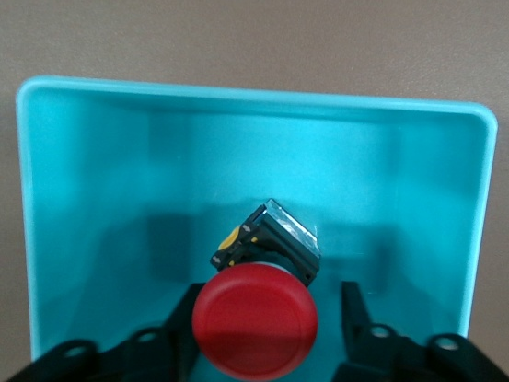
left-right and up-down from the tool axis to the teal bin at (142, 172): 6.6 cm to the left, 5.7 cm up.
TCP approach offset of the teal bin at (142, 172): 1.6 cm.
gripper lateral delta to the red button at (254, 315): 0.2 cm to the left.
the red button at (254, 315) depth (from camera): 10.5 cm.
